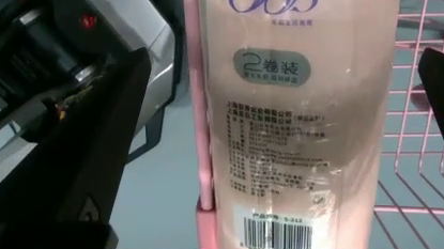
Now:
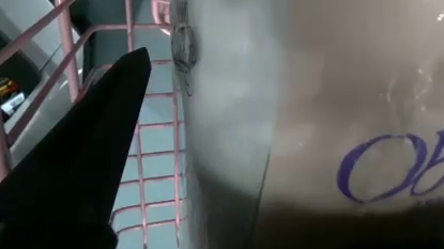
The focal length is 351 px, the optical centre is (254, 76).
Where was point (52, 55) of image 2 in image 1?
[151, 44]
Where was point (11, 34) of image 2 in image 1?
[119, 30]
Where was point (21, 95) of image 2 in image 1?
hidden
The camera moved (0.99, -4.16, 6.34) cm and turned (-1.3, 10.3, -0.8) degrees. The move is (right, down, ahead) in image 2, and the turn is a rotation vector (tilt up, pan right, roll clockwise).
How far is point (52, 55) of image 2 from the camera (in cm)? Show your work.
In image 1: (151, 44)
Lens distortion: small
Without the rotation = (151, 44) rotated by (1.3, -10.3, 0.8) degrees = (78, 31)
Parallax in x = 78 - 52 = 26 px
Pixels from centre = 78 - 254 = -176 px
Depth = (focal length * move right - pixels from centre * move ahead) / parallax = (351 * 0.99 - (-176) * 6.34) / 26 = (347.49 - (-1115.84)) / 26 = 1463.33 / 26 = 56.3 cm
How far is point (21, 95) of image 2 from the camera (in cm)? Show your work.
In image 1: hidden, so can't triangulate
Estimated depth ≈ 61.0 cm
